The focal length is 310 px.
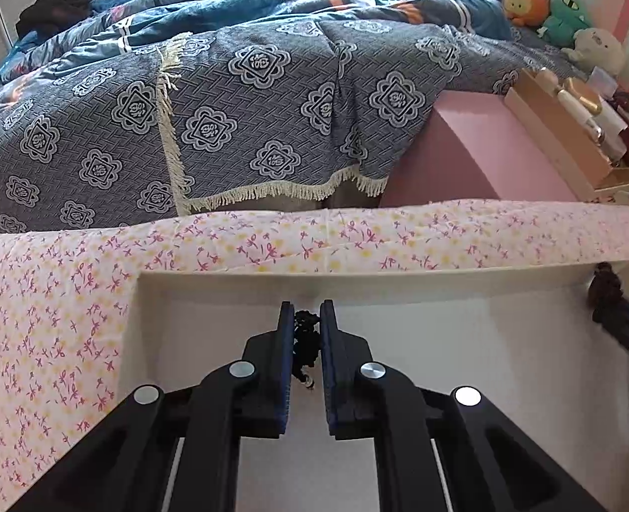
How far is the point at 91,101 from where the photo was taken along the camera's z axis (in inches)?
11.59

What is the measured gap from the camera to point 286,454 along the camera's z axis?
11.4 cm

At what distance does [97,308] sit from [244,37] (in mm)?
409

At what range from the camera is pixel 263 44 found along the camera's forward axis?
0.340m

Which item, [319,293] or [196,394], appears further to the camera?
[319,293]

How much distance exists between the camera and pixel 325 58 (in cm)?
35.0

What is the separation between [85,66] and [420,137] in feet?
3.279

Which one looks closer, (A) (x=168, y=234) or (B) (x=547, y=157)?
(A) (x=168, y=234)

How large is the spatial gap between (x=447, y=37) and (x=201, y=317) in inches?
21.13

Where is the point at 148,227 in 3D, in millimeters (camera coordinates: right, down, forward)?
(-101, -16, 168)

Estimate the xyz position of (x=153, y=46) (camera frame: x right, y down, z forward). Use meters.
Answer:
(-0.258, -0.332, 0.360)

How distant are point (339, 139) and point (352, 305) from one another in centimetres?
36.8

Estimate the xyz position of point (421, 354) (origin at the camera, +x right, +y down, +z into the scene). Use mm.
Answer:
(52, 48, 138)

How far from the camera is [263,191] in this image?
527 mm

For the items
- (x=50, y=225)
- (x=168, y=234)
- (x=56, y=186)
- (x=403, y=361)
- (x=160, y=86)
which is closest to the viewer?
(x=403, y=361)

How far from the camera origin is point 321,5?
27.16 inches

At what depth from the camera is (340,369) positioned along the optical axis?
8.1cm

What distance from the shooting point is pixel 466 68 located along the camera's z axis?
384 mm

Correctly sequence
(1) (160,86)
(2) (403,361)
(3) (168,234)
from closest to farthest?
(2) (403,361) → (3) (168,234) → (1) (160,86)

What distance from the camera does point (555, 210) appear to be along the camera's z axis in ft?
0.640

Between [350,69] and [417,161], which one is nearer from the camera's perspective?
[350,69]

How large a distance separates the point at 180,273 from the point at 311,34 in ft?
1.356
